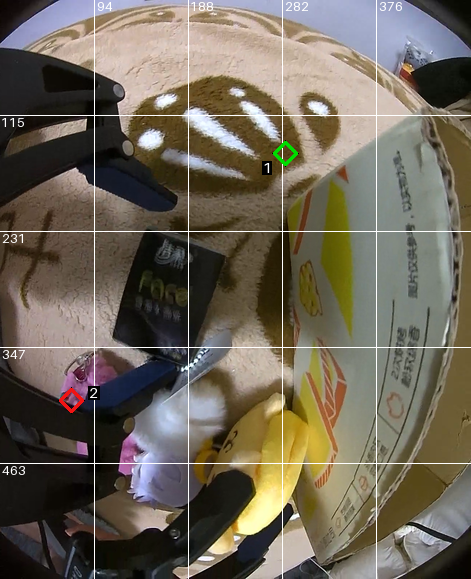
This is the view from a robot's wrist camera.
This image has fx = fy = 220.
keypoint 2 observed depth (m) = 0.09
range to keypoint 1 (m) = 0.13
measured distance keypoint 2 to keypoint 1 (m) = 0.20
